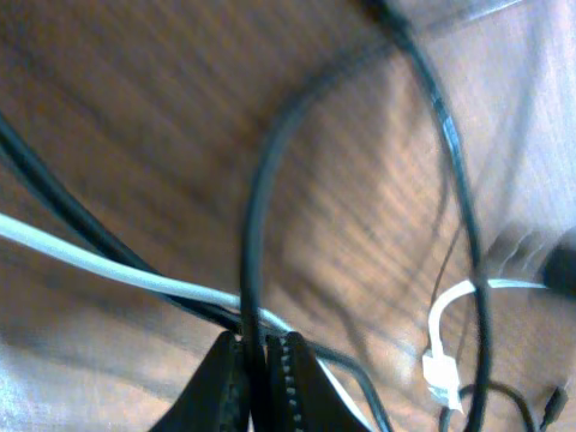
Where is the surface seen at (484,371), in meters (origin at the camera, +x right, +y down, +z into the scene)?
(0.123, 0.098, 0.253)

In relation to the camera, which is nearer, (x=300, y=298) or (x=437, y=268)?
(x=300, y=298)

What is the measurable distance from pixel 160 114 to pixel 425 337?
0.161 m

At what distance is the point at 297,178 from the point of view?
107mm

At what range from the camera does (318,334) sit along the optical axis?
0.137 metres

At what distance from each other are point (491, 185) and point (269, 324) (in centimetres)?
11.7

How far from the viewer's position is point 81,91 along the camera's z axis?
0.227 ft

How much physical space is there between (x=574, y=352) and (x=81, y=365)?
43.6cm

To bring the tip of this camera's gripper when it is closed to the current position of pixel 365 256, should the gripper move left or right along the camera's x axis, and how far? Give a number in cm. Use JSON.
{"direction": "right", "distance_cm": 3.4}

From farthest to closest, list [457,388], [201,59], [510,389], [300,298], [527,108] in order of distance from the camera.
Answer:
1. [510,389]
2. [457,388]
3. [527,108]
4. [300,298]
5. [201,59]

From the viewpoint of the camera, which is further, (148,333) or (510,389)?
(510,389)

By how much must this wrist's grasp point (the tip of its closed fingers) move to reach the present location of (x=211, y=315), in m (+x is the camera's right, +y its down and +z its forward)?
(-0.013, -0.007, 0.011)

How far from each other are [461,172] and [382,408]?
11.4 cm

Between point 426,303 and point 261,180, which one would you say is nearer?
point 261,180

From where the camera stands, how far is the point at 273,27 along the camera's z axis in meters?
0.088

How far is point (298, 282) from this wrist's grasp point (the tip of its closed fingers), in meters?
0.032

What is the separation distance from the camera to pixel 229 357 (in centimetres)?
7.8

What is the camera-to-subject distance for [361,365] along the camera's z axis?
0.162 metres

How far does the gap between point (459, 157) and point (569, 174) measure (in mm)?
114

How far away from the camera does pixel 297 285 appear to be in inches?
4.81

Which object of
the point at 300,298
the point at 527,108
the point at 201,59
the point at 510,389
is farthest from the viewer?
the point at 510,389

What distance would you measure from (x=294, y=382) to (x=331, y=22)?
3.26 inches

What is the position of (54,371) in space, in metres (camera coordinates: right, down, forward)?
(-0.053, 0.035, 0.084)

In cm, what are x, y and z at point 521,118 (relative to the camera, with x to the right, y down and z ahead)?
(9.8, -4.1, 17.0)

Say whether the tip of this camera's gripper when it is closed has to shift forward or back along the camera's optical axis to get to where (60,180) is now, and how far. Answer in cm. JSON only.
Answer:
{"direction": "back", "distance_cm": 2.3}

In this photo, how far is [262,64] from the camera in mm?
90

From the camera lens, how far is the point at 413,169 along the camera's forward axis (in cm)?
13.7
